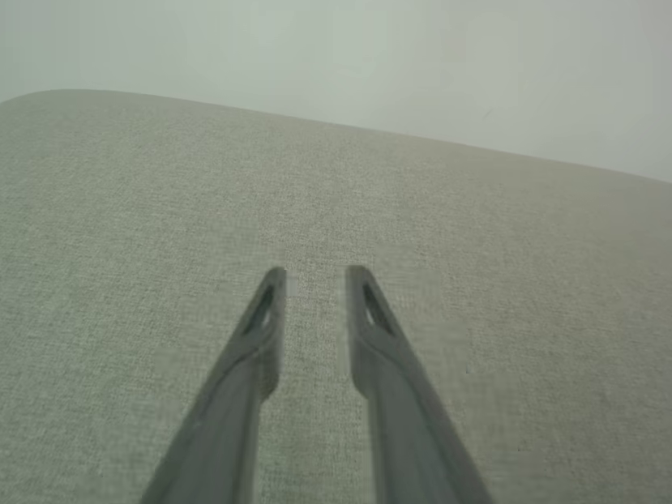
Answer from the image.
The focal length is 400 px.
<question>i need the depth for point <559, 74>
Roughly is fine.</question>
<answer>Maybe 59 centimeters.</answer>
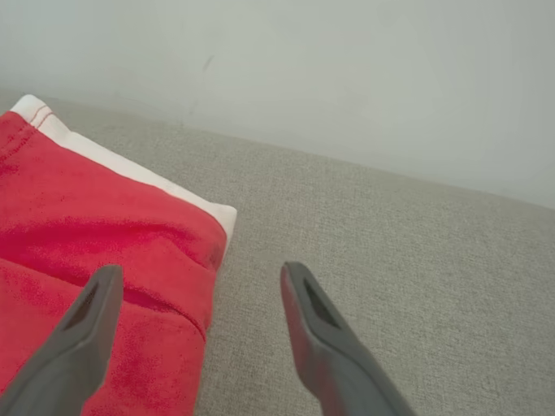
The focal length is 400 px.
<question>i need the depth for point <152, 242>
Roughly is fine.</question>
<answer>Maybe 20 centimeters.</answer>
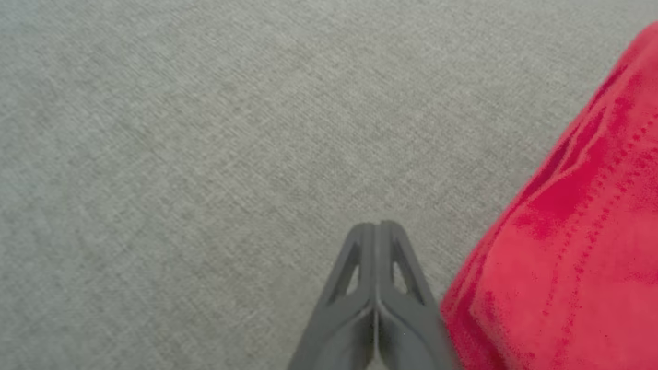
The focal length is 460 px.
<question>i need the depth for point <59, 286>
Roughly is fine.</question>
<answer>Maybe 14 centimeters.</answer>
